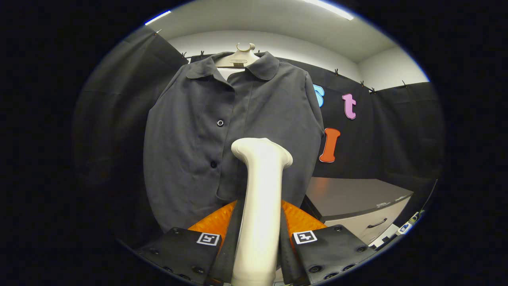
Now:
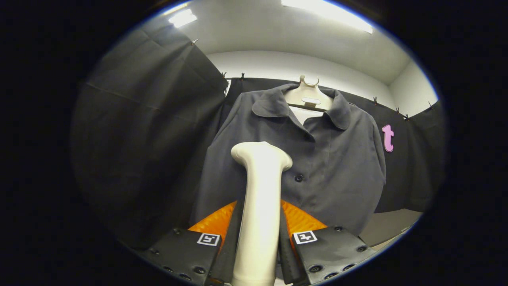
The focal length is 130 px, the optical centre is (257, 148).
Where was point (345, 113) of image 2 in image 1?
[270, 66]
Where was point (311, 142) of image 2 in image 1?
[231, 91]
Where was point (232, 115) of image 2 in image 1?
[172, 82]
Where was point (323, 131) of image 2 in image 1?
[245, 83]
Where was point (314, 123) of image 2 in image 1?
[236, 77]
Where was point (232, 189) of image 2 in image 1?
[167, 141]
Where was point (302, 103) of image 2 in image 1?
[231, 64]
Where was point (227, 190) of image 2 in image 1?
[164, 142]
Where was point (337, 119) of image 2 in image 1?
[260, 72]
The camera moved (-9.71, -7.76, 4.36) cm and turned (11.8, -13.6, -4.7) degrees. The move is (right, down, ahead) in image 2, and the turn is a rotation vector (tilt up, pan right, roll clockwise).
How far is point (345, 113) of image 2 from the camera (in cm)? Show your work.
In image 1: (270, 66)
Lens distortion: too large to triangulate
Depth by eye: about 25.8 cm
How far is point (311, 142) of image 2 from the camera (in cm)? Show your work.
In image 1: (231, 91)
Lens distortion: too large to triangulate
Depth by eye: about 26.2 cm
